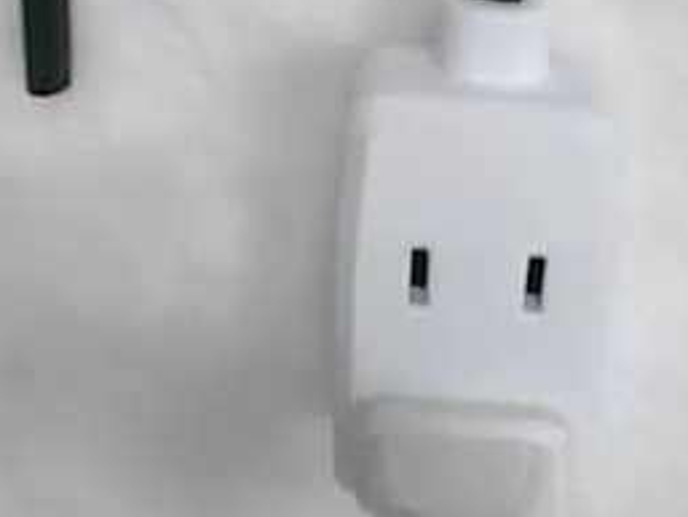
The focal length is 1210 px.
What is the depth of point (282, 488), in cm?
15.7
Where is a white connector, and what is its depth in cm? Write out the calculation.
Location: (480, 220)
Endpoints: (341, 356), (603, 366)
Apparent size = √((603 − 341)² + (366 − 356)²) = 262 px
Actual size ≈ 2.7 cm
Distance from the camera = focal length × actual size ÷ apparent size = 1210 × 2.7 ÷ 262 = 12.5 cm
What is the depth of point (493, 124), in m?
0.12
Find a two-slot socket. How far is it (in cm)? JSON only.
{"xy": [418, 255], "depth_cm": 12.2}
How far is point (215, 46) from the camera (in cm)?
12.3
